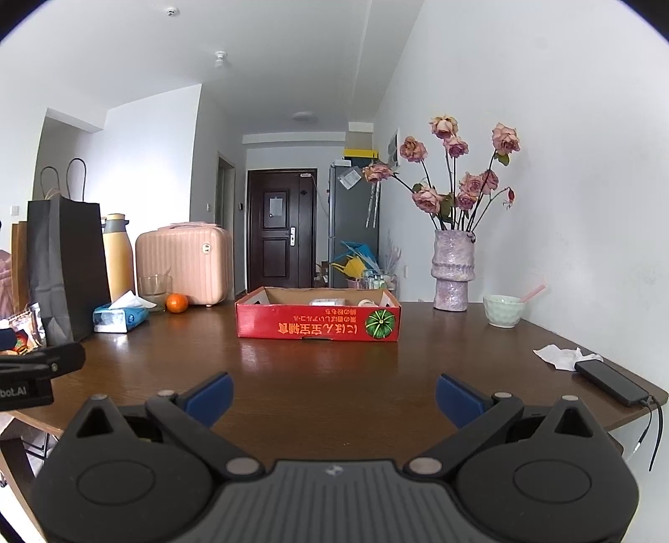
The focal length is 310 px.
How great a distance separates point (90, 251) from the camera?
592 millimetres

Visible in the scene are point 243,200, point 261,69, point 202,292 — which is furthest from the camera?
point 243,200

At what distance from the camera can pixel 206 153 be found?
3065 millimetres

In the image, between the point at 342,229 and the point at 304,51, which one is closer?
the point at 304,51

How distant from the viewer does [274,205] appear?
16.316 ft

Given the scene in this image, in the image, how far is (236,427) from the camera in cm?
31.1

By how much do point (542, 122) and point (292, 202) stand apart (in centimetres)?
471.0

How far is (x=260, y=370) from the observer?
18.18 inches

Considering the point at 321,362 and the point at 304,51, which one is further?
the point at 304,51

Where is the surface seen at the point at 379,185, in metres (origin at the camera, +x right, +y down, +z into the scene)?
(0.492, -1.323, 3.336)

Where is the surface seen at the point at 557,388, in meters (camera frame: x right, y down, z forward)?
(0.340, 0.134, 0.375)

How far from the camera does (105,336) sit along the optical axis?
1.846 feet

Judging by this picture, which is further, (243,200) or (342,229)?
(243,200)

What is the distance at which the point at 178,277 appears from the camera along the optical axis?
2.790 ft

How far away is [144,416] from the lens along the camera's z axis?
0.245ft

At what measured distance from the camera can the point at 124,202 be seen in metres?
2.721

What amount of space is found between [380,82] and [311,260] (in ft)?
10.310

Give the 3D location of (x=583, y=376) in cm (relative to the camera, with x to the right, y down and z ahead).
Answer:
(42.3, 12.8, 39.7)

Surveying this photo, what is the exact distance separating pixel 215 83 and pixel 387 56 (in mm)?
1845

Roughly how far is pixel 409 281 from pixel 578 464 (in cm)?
220.1

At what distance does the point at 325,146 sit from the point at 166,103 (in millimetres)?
2837

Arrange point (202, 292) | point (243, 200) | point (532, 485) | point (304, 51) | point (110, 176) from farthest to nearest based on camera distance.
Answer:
1. point (243, 200)
2. point (110, 176)
3. point (304, 51)
4. point (202, 292)
5. point (532, 485)

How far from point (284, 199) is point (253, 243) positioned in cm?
91.8
